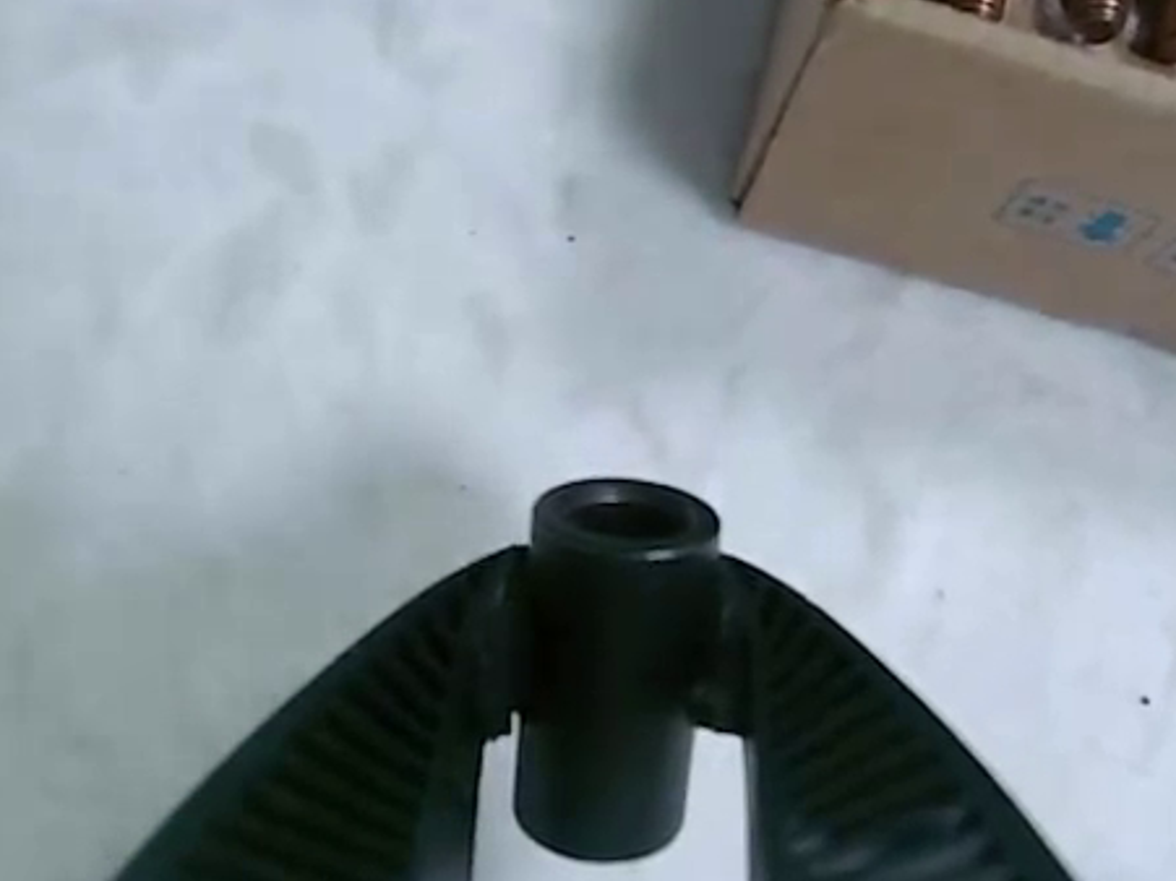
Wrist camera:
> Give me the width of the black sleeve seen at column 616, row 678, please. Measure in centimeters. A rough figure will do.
2 cm
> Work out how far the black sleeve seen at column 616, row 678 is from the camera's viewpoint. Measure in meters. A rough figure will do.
0.12 m
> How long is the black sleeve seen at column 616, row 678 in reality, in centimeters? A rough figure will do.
4 cm
